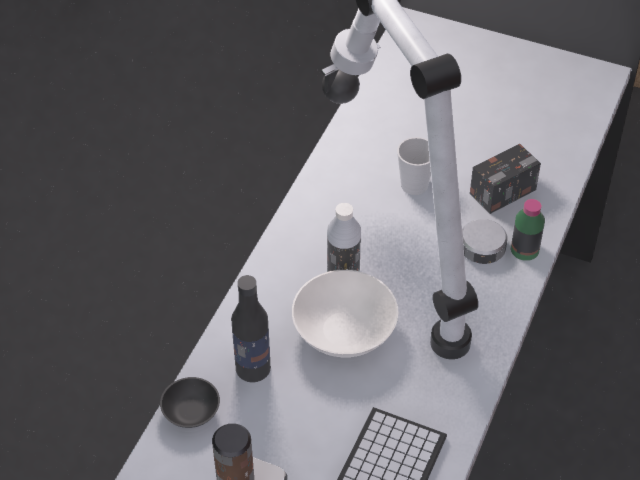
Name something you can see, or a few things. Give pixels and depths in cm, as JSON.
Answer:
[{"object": "bottle", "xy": [528, 231], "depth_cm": 233.4}, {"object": "box", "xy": [504, 178], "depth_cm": 242.5}]

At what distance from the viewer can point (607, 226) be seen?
327.9 cm

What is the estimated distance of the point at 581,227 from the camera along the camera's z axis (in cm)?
312.8

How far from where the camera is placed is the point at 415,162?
2.509 m

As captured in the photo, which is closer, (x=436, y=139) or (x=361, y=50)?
(x=436, y=139)

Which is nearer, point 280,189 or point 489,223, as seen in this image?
point 489,223

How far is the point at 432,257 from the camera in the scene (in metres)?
2.400

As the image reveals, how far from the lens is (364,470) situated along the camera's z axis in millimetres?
2091

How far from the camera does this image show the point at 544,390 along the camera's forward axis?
2.960 meters

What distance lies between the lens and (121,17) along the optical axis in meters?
3.809

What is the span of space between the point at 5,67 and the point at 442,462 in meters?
2.063

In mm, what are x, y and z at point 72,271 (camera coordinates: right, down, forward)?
(-599, 76, 3191)

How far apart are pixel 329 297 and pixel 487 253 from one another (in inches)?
11.70

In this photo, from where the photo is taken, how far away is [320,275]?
230.2cm

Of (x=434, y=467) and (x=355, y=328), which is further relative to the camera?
(x=355, y=328)

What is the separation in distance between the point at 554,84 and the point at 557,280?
0.631m

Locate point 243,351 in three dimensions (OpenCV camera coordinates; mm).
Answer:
(-125, 182, 2159)

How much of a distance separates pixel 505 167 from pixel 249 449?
35.45 inches
